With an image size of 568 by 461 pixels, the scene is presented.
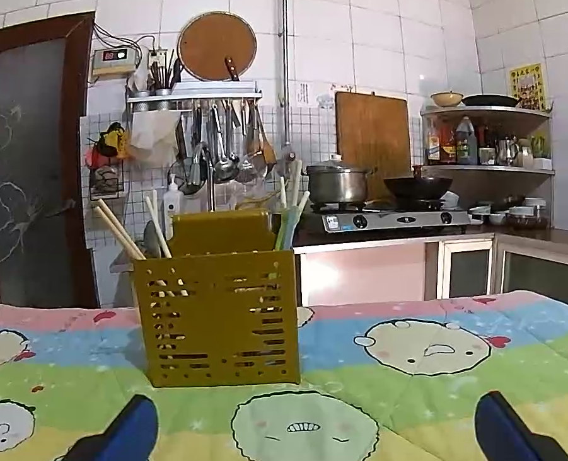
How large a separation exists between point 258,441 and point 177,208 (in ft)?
4.82

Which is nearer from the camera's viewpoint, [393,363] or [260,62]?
[393,363]

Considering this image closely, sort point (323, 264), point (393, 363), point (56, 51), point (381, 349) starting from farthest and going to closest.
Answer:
point (56, 51), point (323, 264), point (381, 349), point (393, 363)

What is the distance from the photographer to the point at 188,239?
42.2 cm

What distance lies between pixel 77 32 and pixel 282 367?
186.1 cm

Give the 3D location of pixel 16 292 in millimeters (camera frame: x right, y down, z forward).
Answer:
(-1284, 246, 1520)

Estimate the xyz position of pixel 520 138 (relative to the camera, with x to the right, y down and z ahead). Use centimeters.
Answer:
(130.5, -55.9, 185.7)

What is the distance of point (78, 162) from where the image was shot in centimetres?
156.4

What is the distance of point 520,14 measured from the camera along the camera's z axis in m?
1.78

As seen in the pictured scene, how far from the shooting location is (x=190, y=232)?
1.385 ft

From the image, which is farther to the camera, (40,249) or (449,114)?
(449,114)

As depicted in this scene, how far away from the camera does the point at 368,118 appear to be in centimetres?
194.2

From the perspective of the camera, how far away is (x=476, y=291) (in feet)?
5.10

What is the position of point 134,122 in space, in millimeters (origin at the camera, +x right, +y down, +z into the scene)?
(-609, -452, 1466)

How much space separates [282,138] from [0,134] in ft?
4.53

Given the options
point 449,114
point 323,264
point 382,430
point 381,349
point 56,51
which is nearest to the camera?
point 382,430

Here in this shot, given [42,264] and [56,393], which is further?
[42,264]

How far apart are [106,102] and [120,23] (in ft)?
1.33

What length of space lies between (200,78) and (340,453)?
1731mm

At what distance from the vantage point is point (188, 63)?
64.96 inches

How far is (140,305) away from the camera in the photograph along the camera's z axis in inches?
13.76

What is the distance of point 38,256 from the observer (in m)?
1.55

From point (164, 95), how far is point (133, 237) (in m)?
0.64
